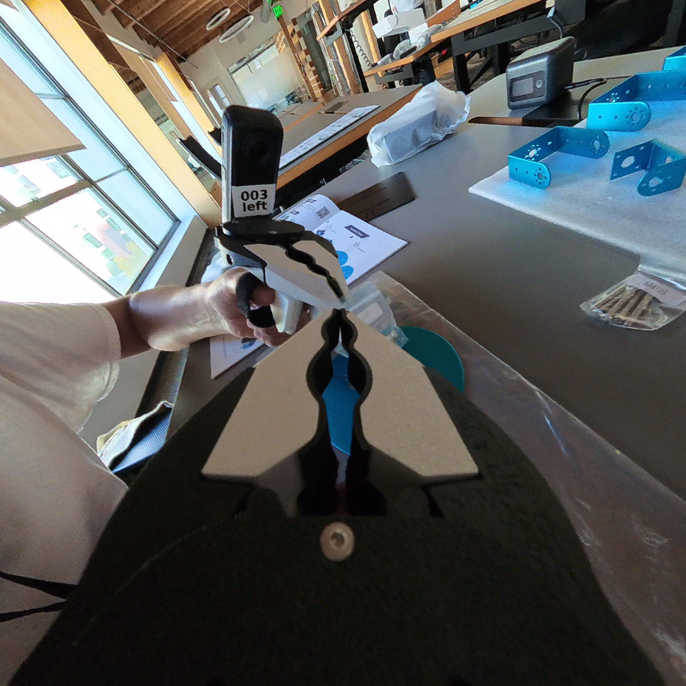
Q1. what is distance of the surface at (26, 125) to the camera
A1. 220.1cm

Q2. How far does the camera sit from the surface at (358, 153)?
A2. 100.4cm

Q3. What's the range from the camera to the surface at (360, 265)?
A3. 36.3cm

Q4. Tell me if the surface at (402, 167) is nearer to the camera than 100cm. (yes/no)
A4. yes

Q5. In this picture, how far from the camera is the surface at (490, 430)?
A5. 7.4cm

